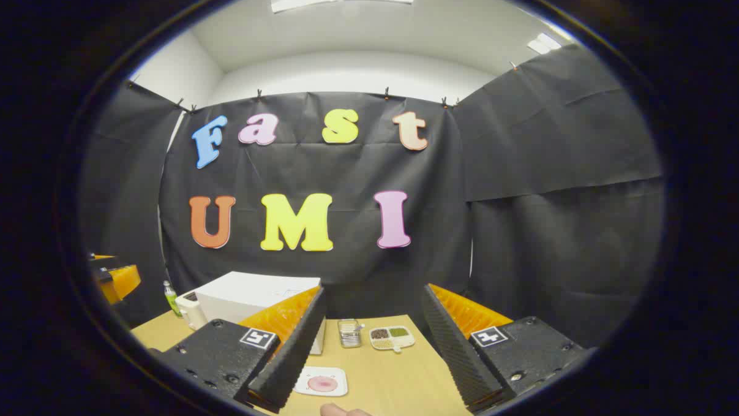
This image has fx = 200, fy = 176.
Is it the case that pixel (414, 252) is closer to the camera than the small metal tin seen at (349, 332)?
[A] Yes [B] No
[B] No
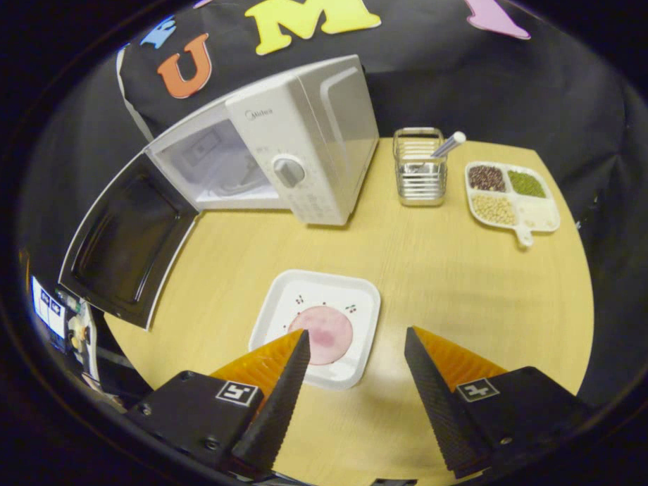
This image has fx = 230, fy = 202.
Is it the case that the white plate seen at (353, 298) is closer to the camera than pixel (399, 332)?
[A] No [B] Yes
[A] No
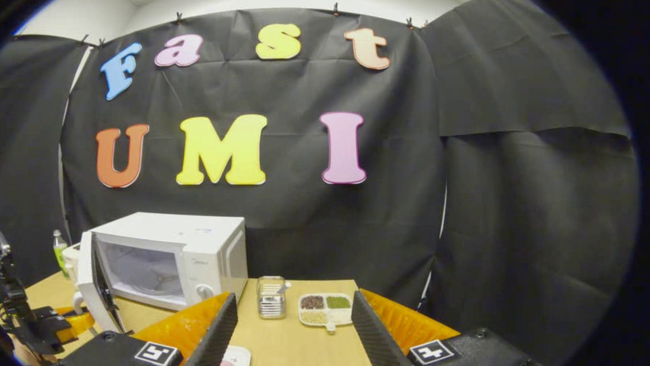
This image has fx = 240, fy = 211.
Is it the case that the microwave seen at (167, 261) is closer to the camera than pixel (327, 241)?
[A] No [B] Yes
[B] Yes
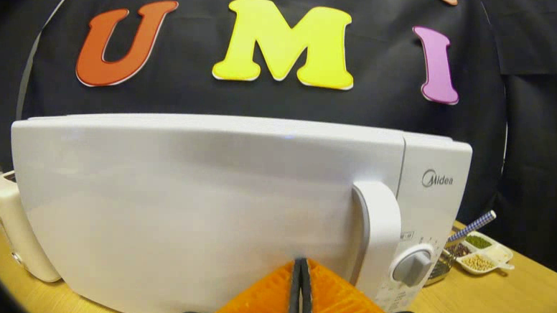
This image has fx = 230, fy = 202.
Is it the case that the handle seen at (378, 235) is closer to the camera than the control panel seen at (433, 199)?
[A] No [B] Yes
[B] Yes
